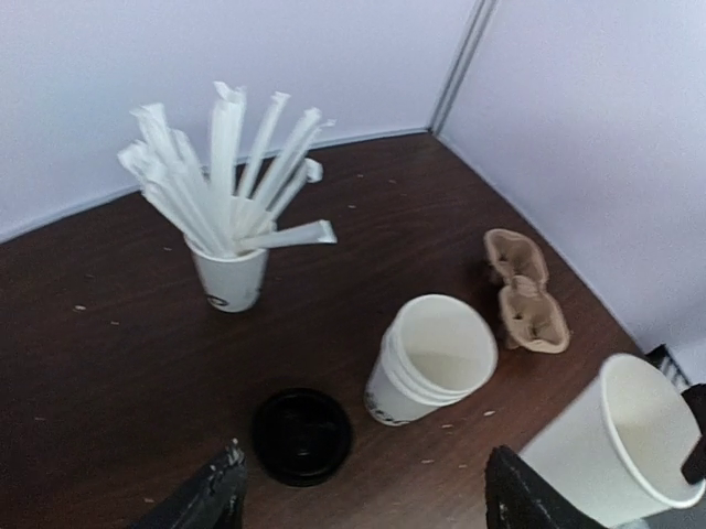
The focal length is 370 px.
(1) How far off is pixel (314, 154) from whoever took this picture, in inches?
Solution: About 25.1 in from the camera.
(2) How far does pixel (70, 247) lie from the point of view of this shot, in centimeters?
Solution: The depth is 39.7 cm.
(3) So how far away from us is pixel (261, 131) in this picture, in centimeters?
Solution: Its depth is about 33.6 cm.
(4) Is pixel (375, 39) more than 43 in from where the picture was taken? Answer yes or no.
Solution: No
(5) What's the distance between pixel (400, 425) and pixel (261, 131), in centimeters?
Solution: 33.5 cm
